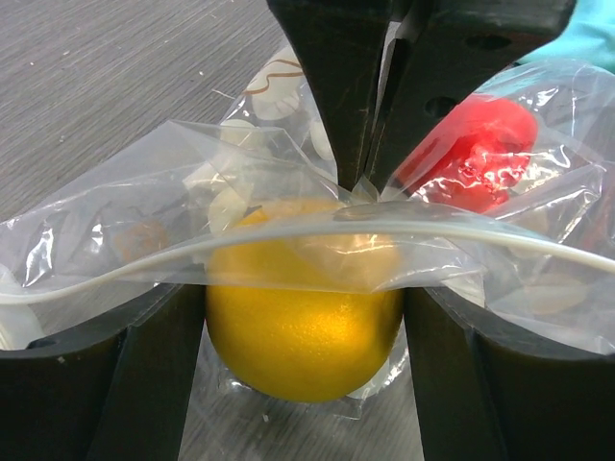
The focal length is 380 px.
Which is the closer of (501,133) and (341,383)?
(341,383)

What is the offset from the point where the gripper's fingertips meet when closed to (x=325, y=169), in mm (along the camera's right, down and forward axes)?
(11, -51, 62)

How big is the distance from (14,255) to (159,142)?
0.092m

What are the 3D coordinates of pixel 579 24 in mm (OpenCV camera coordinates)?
(193, -147, 269)

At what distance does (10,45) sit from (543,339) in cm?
33.7

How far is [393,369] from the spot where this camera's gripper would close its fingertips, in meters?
0.063

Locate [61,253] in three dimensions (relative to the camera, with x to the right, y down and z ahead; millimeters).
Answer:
(-120, 11, 179)

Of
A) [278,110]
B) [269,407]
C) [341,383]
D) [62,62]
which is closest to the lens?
[341,383]

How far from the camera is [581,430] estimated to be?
0.178ft

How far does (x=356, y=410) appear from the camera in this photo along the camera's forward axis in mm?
159

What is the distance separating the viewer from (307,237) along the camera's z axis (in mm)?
123

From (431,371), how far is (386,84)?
81 mm

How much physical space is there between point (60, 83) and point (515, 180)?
27.1 centimetres

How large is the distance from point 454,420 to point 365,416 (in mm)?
75

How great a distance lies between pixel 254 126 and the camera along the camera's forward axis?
22.6 cm

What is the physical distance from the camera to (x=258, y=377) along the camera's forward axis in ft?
0.387

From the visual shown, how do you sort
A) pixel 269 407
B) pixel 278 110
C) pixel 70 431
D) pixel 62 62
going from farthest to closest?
1. pixel 62 62
2. pixel 278 110
3. pixel 269 407
4. pixel 70 431

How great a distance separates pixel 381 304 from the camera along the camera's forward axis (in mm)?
122

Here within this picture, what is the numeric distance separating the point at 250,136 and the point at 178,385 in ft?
0.480

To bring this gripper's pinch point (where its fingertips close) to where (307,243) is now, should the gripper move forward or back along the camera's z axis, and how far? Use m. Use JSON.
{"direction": "back", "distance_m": 0.027}

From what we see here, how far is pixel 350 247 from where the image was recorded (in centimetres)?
12.2

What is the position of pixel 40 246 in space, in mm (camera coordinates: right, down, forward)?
(-130, 8, 179)

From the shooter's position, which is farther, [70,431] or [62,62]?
[62,62]

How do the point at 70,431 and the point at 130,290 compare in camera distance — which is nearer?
the point at 70,431

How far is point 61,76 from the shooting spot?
0.788 feet

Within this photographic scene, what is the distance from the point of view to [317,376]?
0.376 feet

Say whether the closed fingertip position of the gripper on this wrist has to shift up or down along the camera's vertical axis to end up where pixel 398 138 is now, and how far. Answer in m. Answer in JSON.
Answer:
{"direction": "up", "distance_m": 0.045}
